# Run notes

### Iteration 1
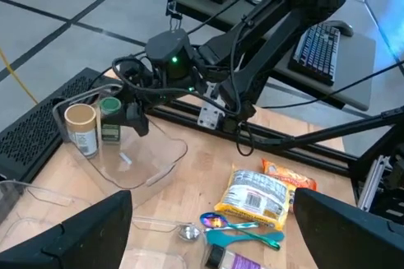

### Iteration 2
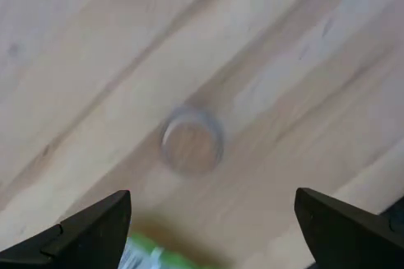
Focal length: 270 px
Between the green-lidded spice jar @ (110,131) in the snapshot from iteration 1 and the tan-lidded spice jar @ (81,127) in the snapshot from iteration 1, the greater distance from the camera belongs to the green-lidded spice jar.
